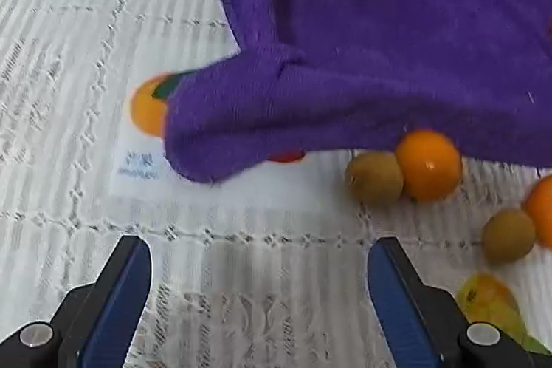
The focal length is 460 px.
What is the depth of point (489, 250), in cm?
18.7
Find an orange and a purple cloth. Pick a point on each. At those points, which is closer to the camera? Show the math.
Orange: at (428, 159), depth ≈ 19.0 cm
Purple cloth: at (449, 46), depth ≈ 26.8 cm
Compare the depths: 19.0 < 26.8
Closer: orange
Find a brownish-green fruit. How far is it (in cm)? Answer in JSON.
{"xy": [510, 236], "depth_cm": 18.1}
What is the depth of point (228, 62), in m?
0.182
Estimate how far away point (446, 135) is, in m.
0.212
